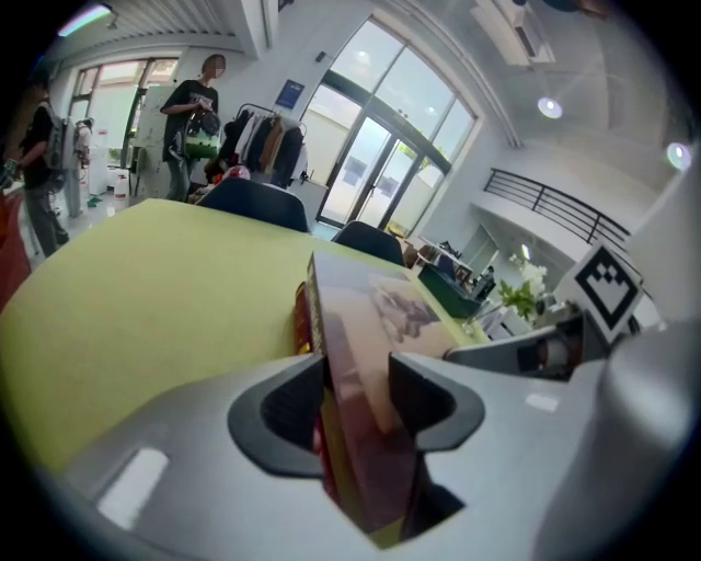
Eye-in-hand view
Camera-to-surface at column 404, row 231 range in m? Roughly is fine.
=> roughly 4.2 m
Camera-to-surface at column 395, row 189 range in m? Roughly is fine.
=> roughly 3.5 m
Camera-to-surface at column 358, row 135 range in m? Roughly is fine.
=> roughly 2.6 m
Camera-to-surface at column 417, row 247 range in m? Roughly is fine.
=> roughly 3.6 m
